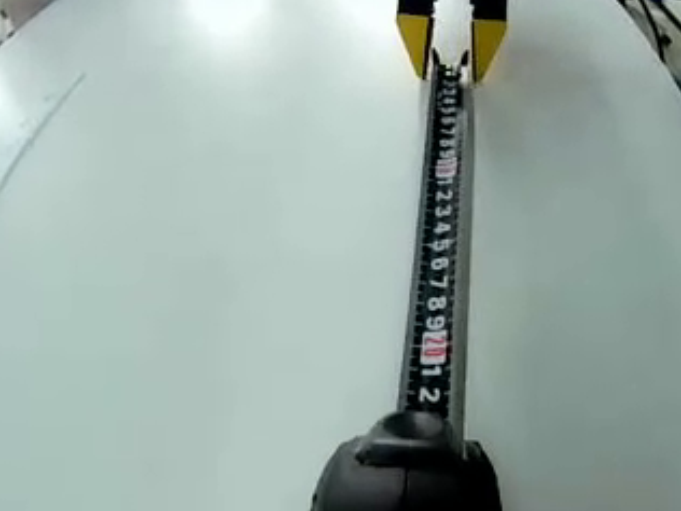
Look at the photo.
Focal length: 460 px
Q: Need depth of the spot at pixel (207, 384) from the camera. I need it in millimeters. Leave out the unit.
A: 194
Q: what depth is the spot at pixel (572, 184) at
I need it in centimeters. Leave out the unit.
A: 23.3
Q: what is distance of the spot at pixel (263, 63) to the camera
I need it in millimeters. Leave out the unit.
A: 359
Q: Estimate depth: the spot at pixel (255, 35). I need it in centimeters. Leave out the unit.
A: 40.1
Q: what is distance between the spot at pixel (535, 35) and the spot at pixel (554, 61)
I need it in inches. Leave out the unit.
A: 1.9
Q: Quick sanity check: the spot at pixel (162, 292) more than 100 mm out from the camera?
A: yep
